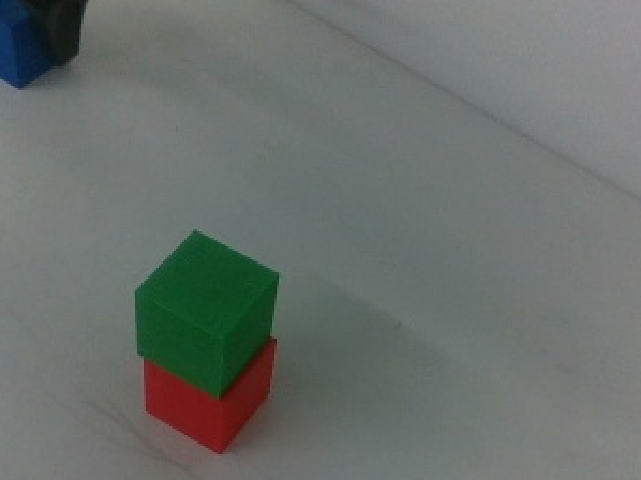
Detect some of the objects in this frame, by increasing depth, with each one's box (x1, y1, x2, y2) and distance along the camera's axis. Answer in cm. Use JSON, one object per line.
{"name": "green cube", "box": [135, 231, 279, 396], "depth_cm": 44.5}
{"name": "red cube", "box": [144, 339, 277, 454], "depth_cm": 49.8}

